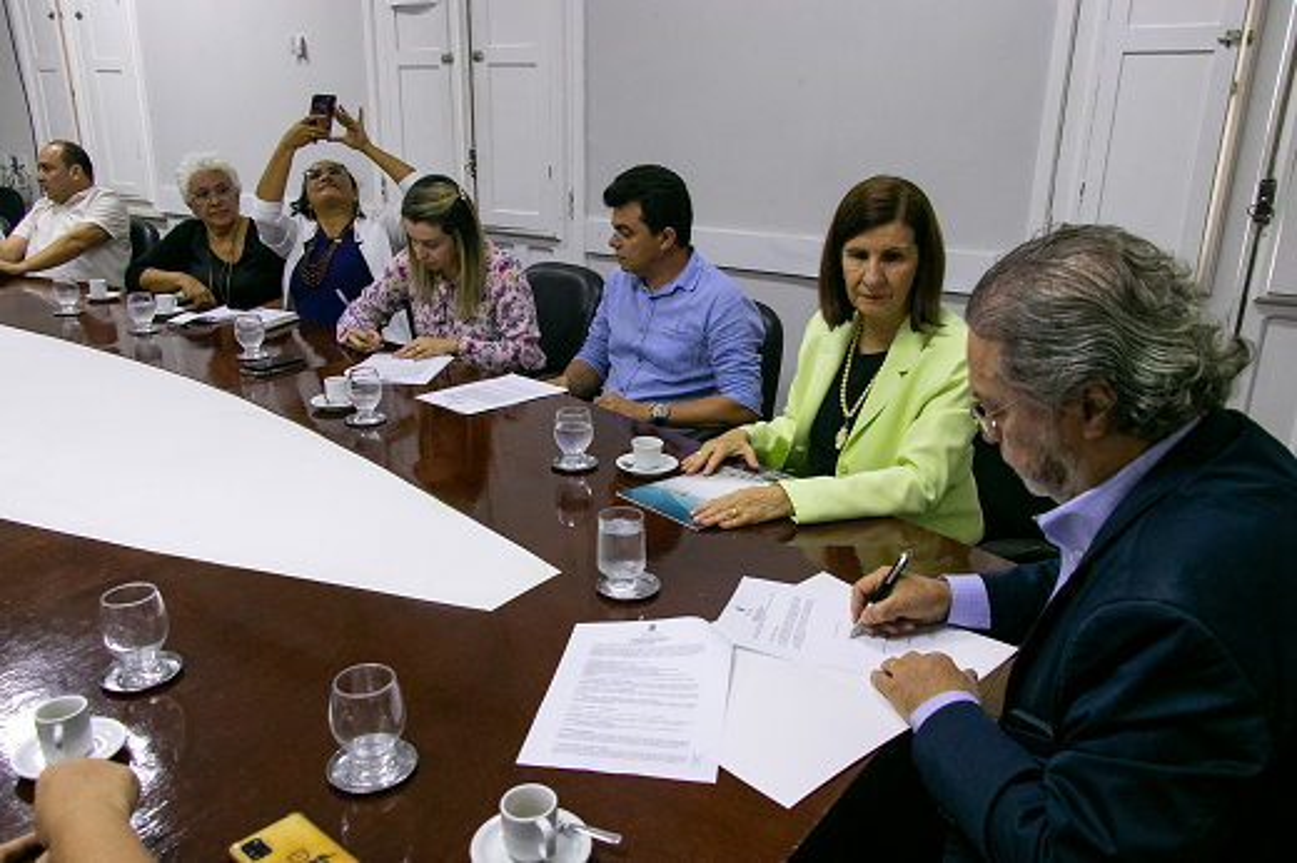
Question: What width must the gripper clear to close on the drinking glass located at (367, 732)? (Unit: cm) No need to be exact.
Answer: approx. 7 centimeters

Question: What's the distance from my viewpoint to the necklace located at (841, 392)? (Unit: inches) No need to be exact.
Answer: approx. 77 inches

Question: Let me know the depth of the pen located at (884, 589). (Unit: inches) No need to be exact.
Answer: approx. 50 inches

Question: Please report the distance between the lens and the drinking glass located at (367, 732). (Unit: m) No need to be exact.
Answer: approx. 1.02 meters

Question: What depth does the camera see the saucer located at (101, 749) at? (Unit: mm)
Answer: approx. 1041 millimeters

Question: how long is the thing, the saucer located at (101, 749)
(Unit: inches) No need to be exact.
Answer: approx. 5 inches

